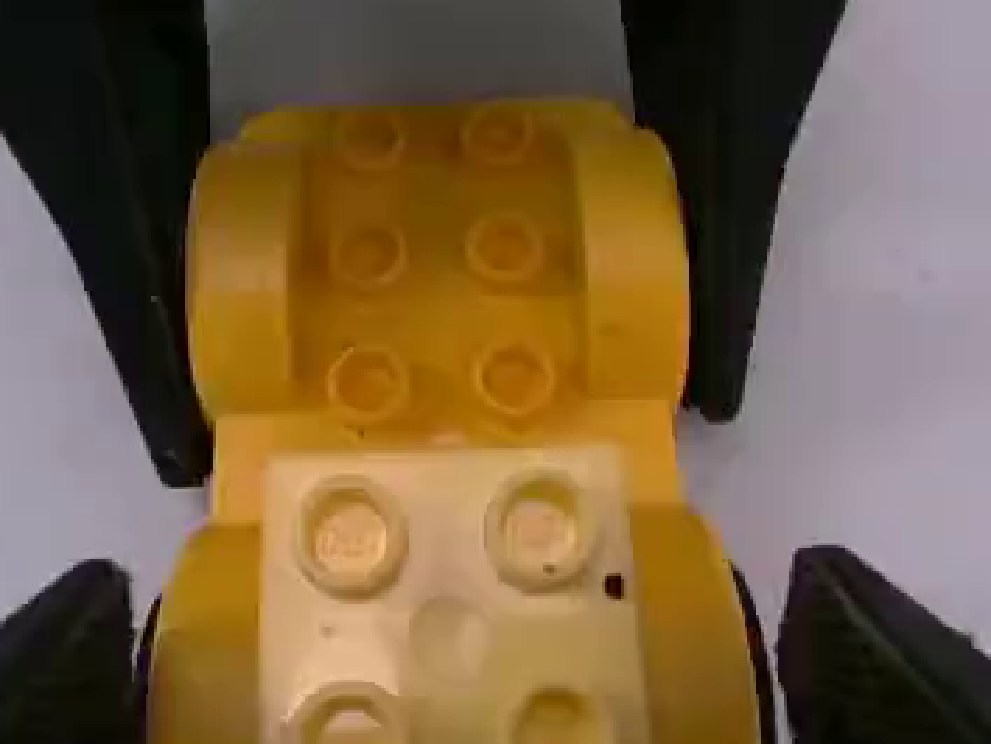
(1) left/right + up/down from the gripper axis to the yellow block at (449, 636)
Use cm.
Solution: The lateral and vertical move bringing the gripper in line with the yellow block at (449, 636) is 0.1 cm to the left and 0.5 cm down.
